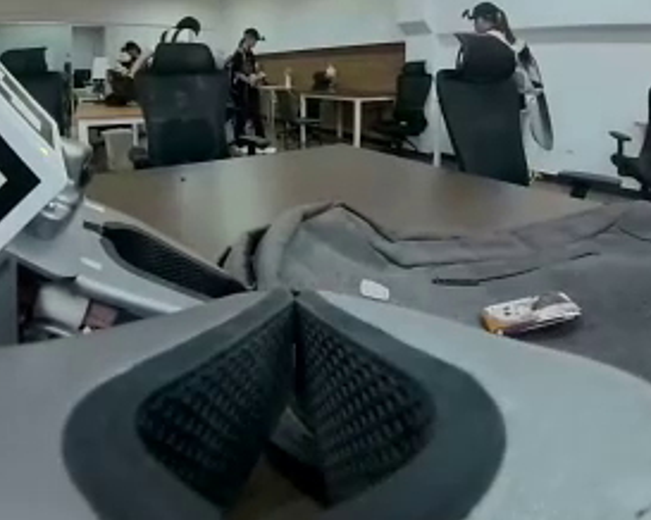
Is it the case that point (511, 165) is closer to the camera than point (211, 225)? no
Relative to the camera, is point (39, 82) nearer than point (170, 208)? no
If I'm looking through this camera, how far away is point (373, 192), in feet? Maybe 2.2 feet.
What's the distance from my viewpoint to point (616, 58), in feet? Roughly 7.4 feet from the viewpoint.
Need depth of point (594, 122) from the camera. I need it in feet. I'd estimate 8.6 feet.
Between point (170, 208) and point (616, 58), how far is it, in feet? I get 11.5 feet.
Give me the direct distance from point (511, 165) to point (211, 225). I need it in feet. Approximately 3.9 feet.
